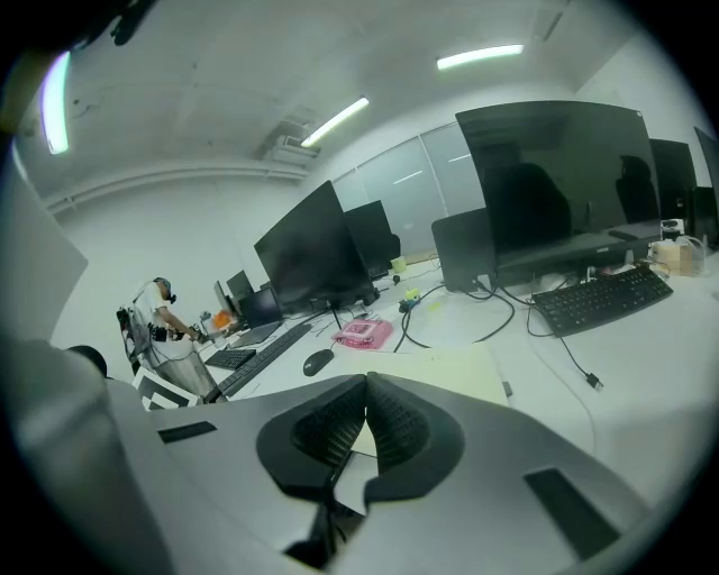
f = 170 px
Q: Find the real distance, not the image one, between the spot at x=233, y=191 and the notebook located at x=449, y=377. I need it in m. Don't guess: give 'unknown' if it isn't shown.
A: 3.82 m
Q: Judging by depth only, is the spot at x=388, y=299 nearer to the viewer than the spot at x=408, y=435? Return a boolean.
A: false
